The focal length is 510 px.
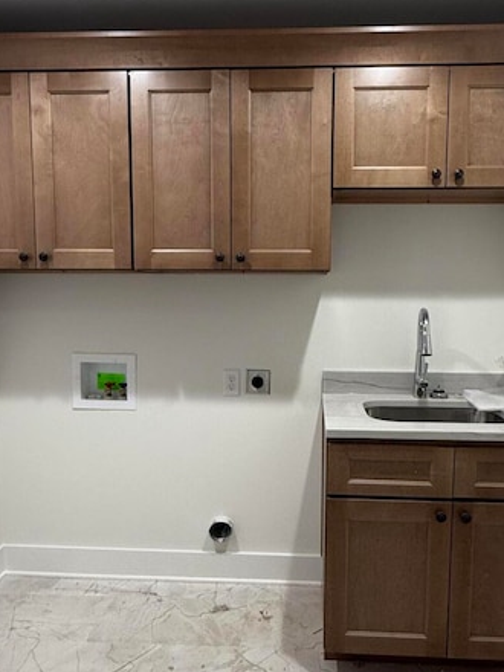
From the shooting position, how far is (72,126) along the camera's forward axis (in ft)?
6.80

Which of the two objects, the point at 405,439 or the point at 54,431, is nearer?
the point at 405,439

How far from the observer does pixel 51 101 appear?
2069 mm

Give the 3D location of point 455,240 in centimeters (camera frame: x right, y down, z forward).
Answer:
(94, -43, 227)

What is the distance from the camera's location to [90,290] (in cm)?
246

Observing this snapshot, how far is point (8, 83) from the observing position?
208 centimetres

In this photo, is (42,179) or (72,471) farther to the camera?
(72,471)

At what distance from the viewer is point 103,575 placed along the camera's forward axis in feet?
8.31

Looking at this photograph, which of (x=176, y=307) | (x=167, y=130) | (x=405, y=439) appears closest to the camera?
(x=405, y=439)

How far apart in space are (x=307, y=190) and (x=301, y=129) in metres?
0.23

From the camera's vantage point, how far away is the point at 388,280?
2.32 m

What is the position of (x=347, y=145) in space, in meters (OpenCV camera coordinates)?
(0.37, -0.73, 1.95)

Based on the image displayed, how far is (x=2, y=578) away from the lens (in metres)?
2.54

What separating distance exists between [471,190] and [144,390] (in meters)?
1.70

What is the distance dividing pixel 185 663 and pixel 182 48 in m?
2.33

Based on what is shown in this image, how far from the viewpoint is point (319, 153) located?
1.95 metres

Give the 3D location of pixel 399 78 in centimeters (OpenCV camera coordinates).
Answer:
(56, -97, 189)

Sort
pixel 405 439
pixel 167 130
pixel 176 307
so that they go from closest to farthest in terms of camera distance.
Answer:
1. pixel 405 439
2. pixel 167 130
3. pixel 176 307

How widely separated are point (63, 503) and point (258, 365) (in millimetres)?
1188

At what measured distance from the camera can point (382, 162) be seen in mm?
1933

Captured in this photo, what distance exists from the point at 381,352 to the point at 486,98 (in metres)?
1.11

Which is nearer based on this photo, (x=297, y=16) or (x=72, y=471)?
(x=297, y=16)

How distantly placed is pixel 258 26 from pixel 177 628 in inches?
99.6
